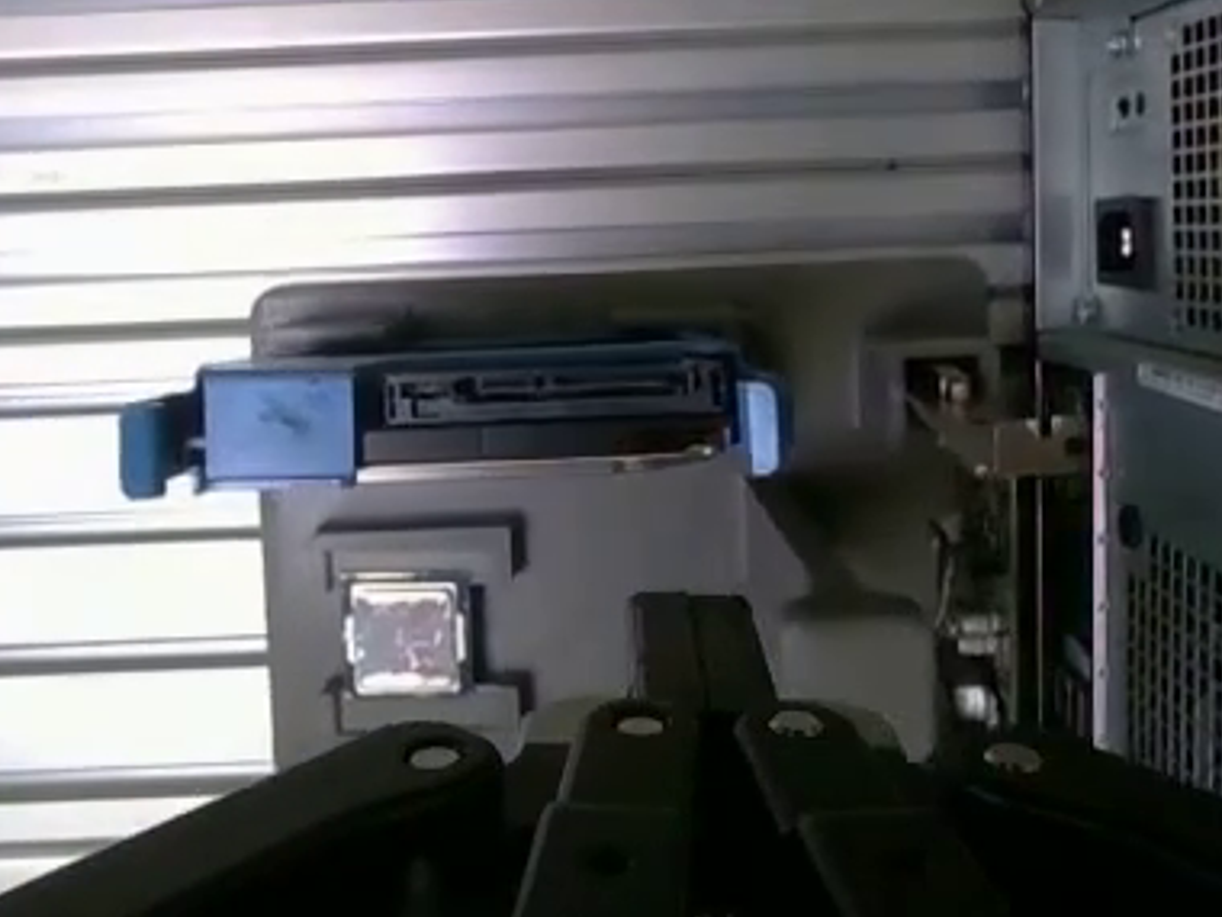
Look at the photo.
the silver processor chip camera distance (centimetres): 36.3
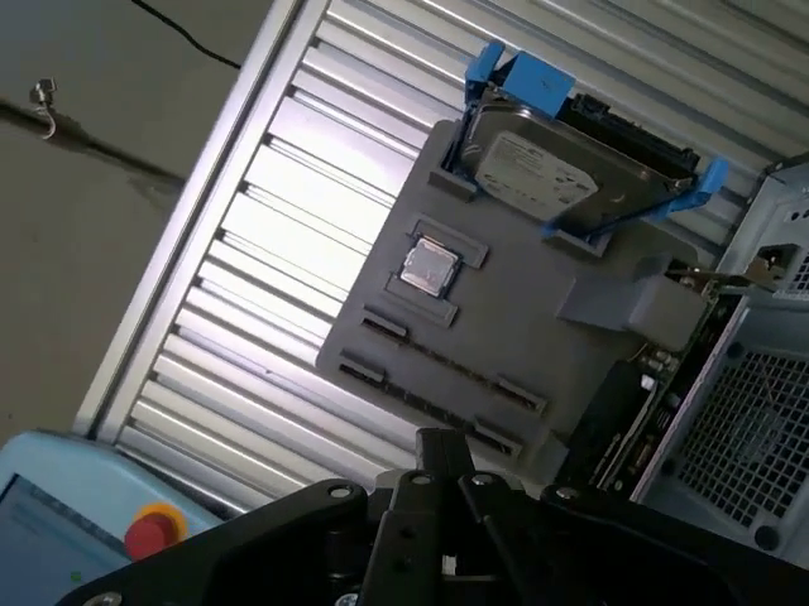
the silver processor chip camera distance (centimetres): 35.1
